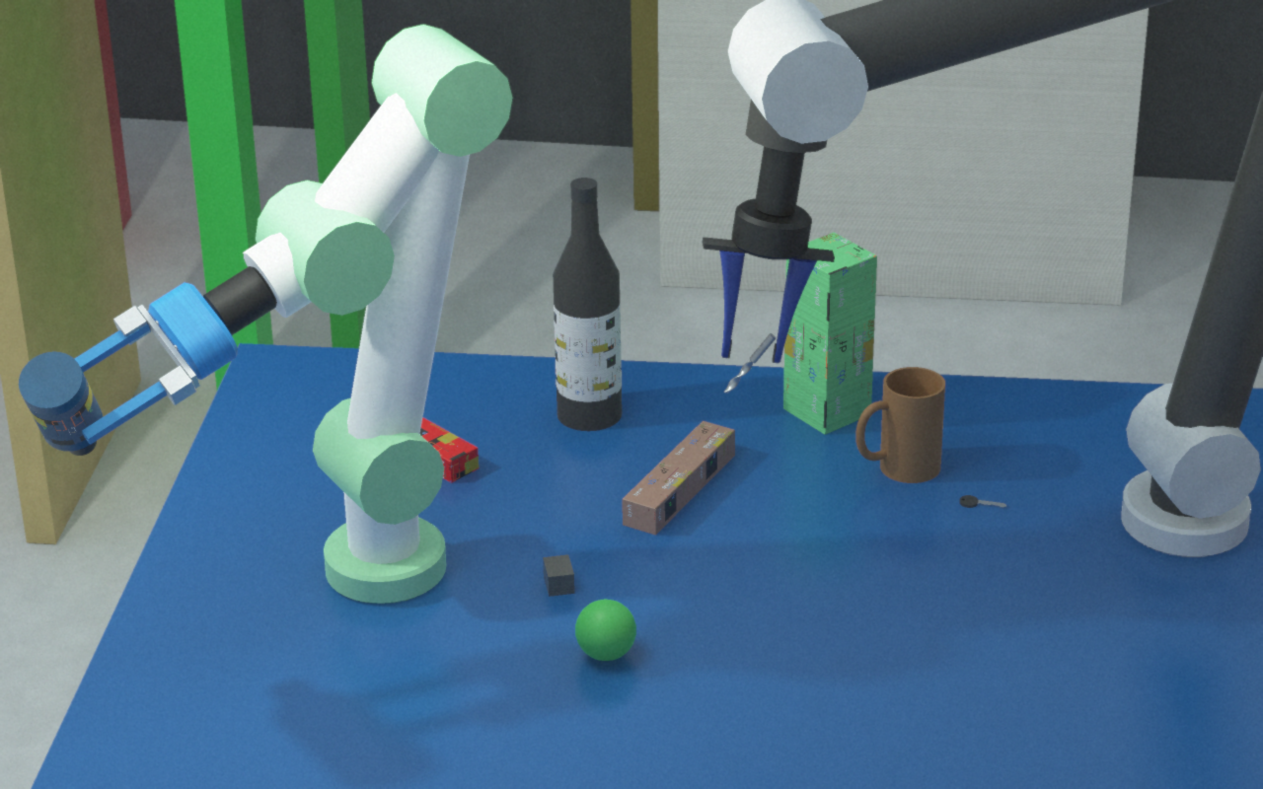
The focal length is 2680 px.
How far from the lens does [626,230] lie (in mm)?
5268

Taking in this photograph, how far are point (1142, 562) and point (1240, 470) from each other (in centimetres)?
14.3

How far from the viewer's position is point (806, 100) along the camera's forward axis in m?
2.51

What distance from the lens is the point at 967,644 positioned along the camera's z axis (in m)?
2.74

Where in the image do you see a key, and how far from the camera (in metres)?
(974, 502), 2.964 metres

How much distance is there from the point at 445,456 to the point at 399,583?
0.25 m

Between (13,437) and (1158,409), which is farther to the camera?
(13,437)

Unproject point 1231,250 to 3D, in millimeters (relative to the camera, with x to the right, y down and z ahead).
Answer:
(613, -148, 2740)

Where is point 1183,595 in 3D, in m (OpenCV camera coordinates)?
(0.579, 0.211, 2.813)

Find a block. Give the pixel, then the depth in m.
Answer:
[558, 575], 2.815 m

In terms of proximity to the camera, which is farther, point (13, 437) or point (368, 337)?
point (13, 437)

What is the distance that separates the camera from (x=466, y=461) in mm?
3021

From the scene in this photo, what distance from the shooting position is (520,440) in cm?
309.3

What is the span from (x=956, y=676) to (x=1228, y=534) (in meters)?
0.38

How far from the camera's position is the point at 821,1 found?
4.73 meters

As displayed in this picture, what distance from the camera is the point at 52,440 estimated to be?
100.62 inches

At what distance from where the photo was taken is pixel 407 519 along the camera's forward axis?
2784mm

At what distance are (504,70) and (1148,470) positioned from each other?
282.1cm

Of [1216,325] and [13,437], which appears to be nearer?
[1216,325]
